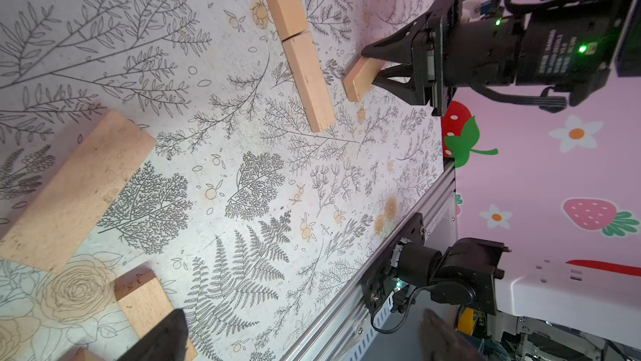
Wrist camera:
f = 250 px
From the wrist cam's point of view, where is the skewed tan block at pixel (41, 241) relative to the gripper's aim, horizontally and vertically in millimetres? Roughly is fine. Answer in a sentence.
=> Before approaching the skewed tan block at pixel (41, 241), the arm must first move 143 mm to the left and 0 mm up.
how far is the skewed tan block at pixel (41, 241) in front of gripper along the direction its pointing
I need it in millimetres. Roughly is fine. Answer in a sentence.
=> The remaining forward travel before the fingers are even with the skewed tan block at pixel (41, 241) is 42 mm.
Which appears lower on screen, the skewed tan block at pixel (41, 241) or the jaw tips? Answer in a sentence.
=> In the photo, the jaw tips appear lower than the skewed tan block at pixel (41, 241).
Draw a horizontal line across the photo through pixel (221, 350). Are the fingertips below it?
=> No.
